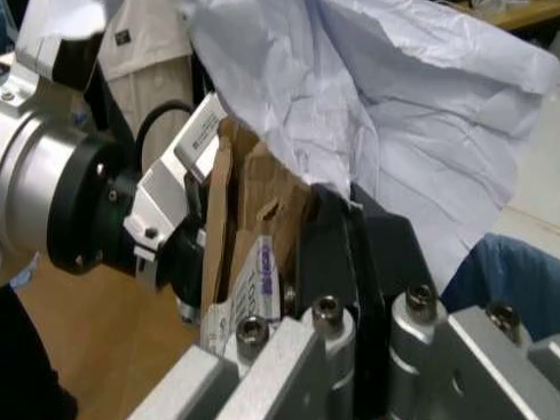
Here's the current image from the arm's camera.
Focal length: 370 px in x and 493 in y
Taking depth into account, point column 55, row 363 and point column 111, row 388 are 0.36 m apart.
Depth-wise, of point column 9, row 128 and point column 162, row 362, the nearer is point column 9, row 128.
The estimated depth of point column 111, row 388 from the camera is 1.50 m.
The photo places point column 125, row 365 at a depth of 1.57 m.
Point column 362, row 153 lies at roughly 0.13 m from the camera.
In camera coordinates, point column 55, row 363 has a depth of 1.67 m.
